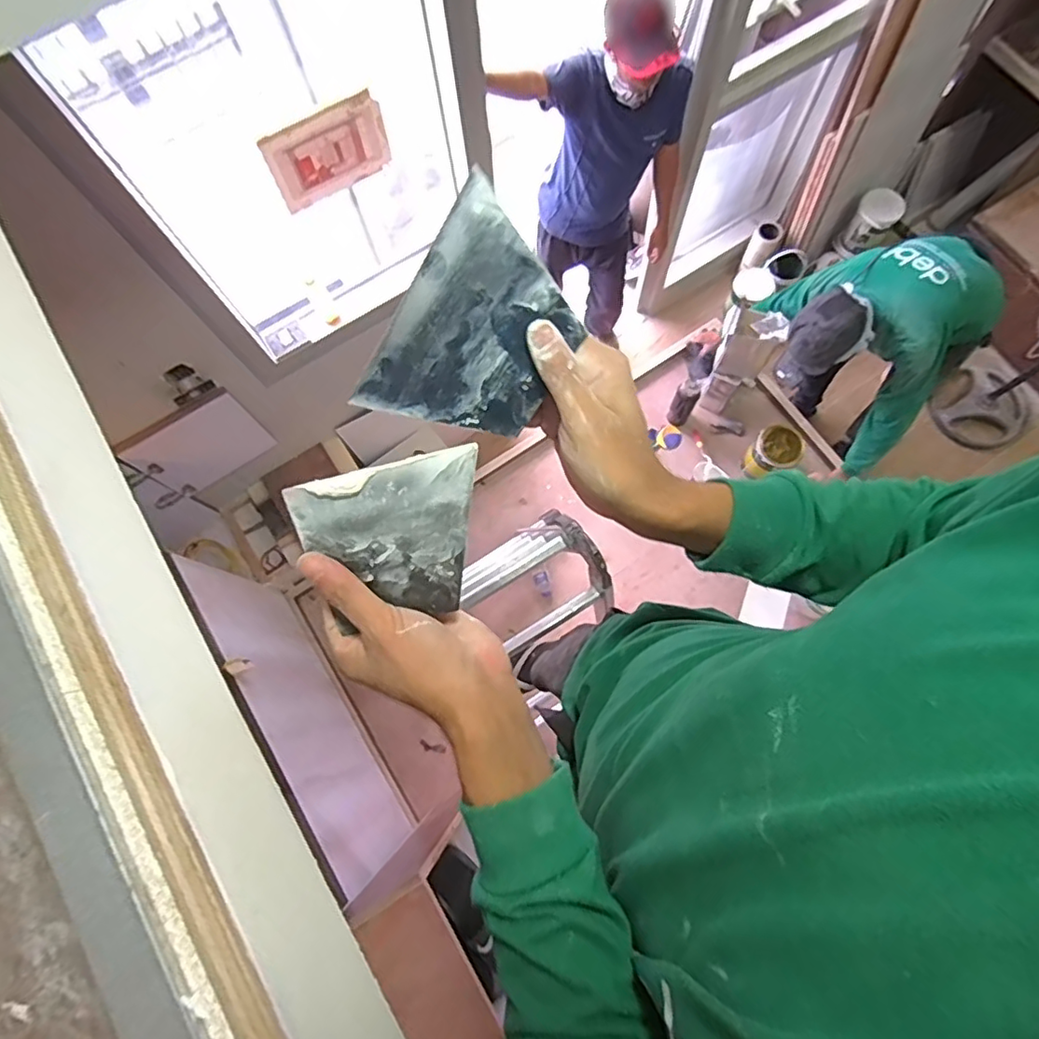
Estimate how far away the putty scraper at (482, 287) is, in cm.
34.9
